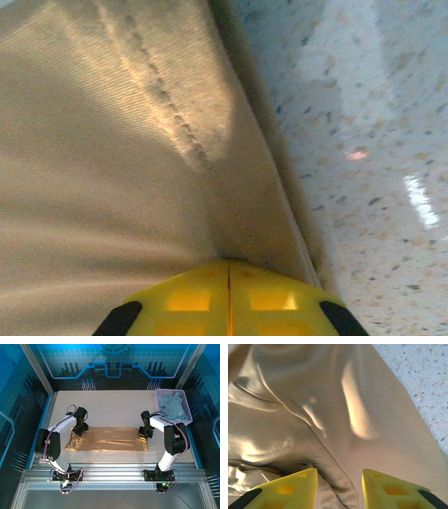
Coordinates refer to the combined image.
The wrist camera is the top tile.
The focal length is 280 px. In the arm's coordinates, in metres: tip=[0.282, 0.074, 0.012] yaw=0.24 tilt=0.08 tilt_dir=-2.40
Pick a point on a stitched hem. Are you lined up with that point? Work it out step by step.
Stitched hem: pixel (161, 105)
Going straight down, the gripper lands at: (229, 265)
Gap right in the image ≈ -0.016 m
Gap up in the image ≈ 0.056 m
Image right, in the arm's axes = (cos(yaw), sin(yaw)) = (cos(0.24), sin(0.24)) = (0.971, 0.238)
Image up, in the arm's axes = (-sin(yaw), cos(yaw)) = (-0.238, 0.971)
Move = gap right * image right + gap up * image up = -0.016 * (0.971, 0.238) + 0.056 * (-0.238, 0.971) = (-0.029, 0.051) m
Goal = tip + move = (0.282, 0.074) + (-0.029, 0.051) = (0.253, 0.125) m
Length of the move = sqrt((-0.029)^2 + 0.051^2) = 0.059 m
Lined up (within 0.02 m)? 0.059 >= 0.02, so no
